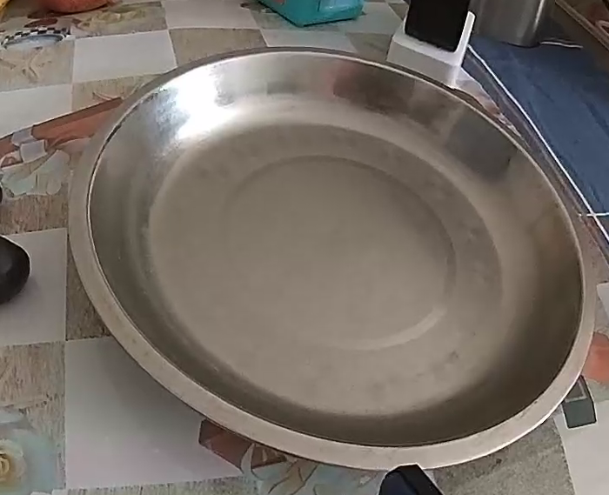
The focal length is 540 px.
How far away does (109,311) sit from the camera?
167 millimetres

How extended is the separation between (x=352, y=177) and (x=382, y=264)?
0.186ft

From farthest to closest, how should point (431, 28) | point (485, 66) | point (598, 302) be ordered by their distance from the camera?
1. point (485, 66)
2. point (431, 28)
3. point (598, 302)

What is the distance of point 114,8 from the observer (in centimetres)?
38.0

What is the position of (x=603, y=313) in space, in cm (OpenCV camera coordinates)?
(16.3, 2.8, 25.3)

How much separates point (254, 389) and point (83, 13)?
33.4 centimetres

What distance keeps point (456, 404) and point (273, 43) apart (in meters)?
0.272

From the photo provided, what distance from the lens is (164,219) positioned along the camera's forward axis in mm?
236

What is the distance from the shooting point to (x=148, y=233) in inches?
8.92

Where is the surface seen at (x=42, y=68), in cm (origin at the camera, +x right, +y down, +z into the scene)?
(-16.4, -12.4, 30.9)

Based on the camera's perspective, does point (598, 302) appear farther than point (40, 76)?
No

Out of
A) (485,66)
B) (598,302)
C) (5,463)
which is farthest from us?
(485,66)

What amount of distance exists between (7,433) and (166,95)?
17.8cm

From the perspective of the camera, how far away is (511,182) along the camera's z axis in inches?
10.80

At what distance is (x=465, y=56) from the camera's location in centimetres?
40.3

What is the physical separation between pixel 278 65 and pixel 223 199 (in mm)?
92

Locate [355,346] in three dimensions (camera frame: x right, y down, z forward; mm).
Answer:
(21, 39, 214)

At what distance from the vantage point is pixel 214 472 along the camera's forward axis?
17.0 centimetres

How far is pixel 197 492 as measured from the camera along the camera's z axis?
0.164m

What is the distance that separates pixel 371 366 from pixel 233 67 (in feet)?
0.566

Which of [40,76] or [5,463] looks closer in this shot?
[5,463]

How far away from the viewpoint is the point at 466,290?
0.244 m

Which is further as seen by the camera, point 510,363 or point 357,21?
point 357,21
